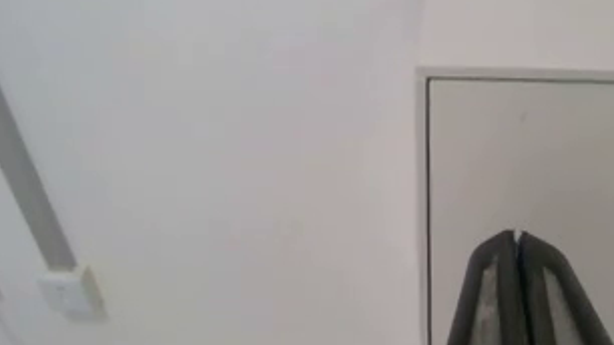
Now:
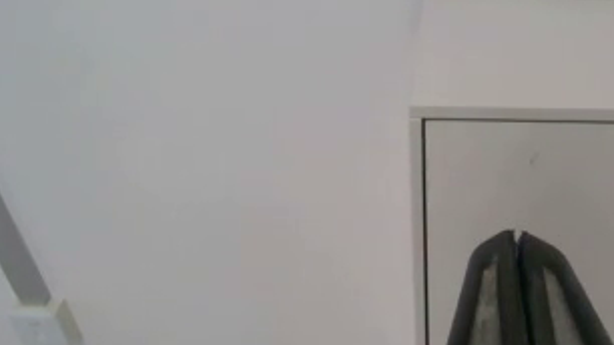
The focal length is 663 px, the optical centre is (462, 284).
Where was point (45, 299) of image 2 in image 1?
[71, 265]
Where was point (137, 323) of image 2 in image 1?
[157, 290]
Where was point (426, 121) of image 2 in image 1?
[430, 80]
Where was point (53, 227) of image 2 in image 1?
[81, 196]
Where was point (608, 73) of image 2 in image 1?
[592, 42]
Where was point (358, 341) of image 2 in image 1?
[364, 308]
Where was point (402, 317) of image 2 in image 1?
[405, 285]
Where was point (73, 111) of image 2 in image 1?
[104, 85]
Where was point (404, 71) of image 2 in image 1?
[409, 48]
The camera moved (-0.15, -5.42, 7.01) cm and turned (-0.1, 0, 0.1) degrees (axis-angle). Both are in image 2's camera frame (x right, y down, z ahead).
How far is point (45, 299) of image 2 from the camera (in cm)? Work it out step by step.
In image 1: (71, 265)
Lens distortion: small
Without the rotation = (71, 265) rotated by (0.1, 0, -0.1) degrees = (71, 265)
Parallax in y = 265 - 299 = -34 px
Pixels from centre = 265 - 284 = -19 px
Depth = (focal length × move down - pixels from centre × move ahead) / parallax = (663 × (-5.42) - (-19) × 7.01) / (-34) = (-3593.46 - (-133.19)) / (-34) = -3460.27 / (-34) = 101.8 cm
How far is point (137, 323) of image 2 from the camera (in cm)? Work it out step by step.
In image 1: (157, 290)
Lens distortion: small
Without the rotation = (157, 290) rotated by (0.1, 0, -0.1) degrees = (157, 289)
Parallax in y = 289 - 323 = -34 px
Pixels from centre = 289 - 284 = 5 px
Depth = (focal length × move down - pixels from centre × move ahead) / parallax = (663 × (-5.42) - 5 × 7.01) / (-34) = (-3593.46 - 35.05) / (-34) = -3628.51 / (-34) = 106.7 cm
